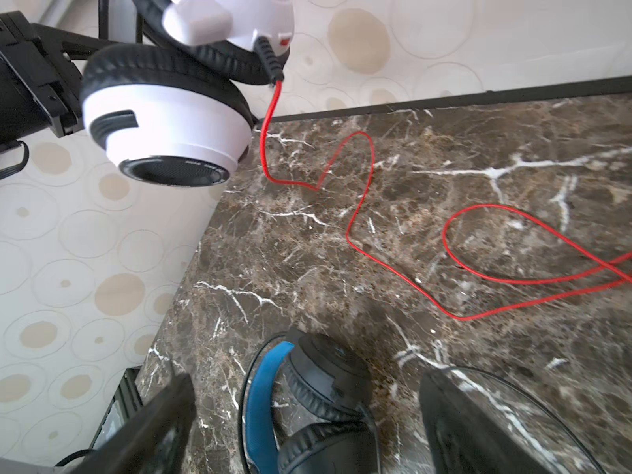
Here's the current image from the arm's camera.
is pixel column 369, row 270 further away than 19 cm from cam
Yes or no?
Yes.
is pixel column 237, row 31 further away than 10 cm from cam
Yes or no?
Yes.
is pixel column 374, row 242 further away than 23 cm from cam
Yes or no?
Yes.
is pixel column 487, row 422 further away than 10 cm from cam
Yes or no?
No.
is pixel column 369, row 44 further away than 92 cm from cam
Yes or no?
No.
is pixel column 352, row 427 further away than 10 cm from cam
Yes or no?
Yes.
